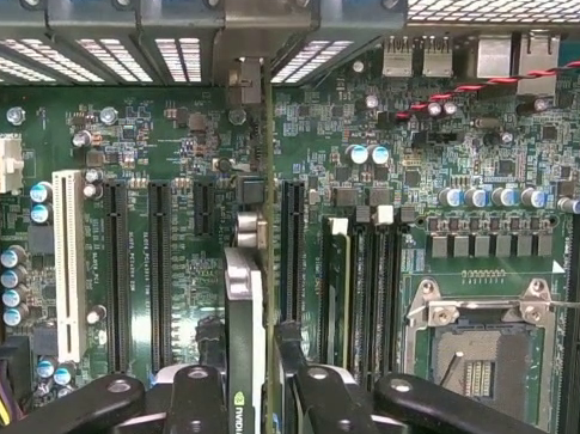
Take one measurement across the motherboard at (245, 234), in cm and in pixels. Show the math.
Physical size ≈ 27.6 cm
Opposite edges: (0, 222), (572, 251)
Size in the image = √((572 − 0)² + (251 − 222)²) = 573 px
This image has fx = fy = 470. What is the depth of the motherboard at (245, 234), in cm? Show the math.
Distance = focal length × physical size / size in the image = 470 × 27.6 / 573 = 22.6 cm
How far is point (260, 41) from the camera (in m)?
0.121
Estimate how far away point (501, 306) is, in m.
0.228
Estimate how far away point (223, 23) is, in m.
0.107
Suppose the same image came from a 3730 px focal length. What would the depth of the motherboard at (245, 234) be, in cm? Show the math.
Distance = focal length × physical size / size in the image = 3730 × 27.6 / 573 = 179.7 cm
